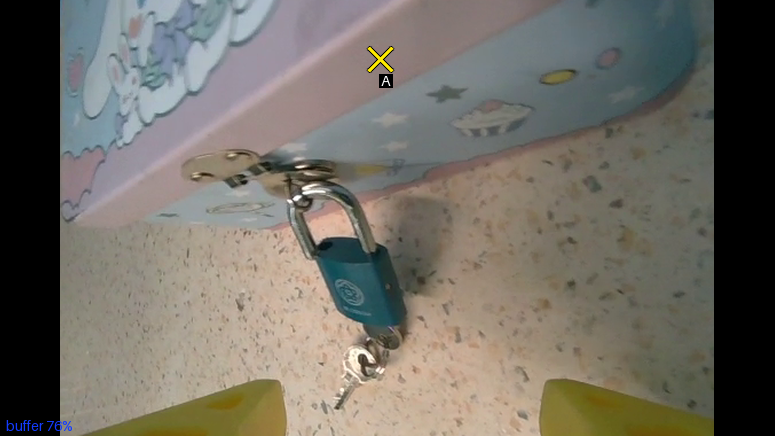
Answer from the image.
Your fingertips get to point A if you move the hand 5 mm to the left, 66 mm up and 2 mm forward.
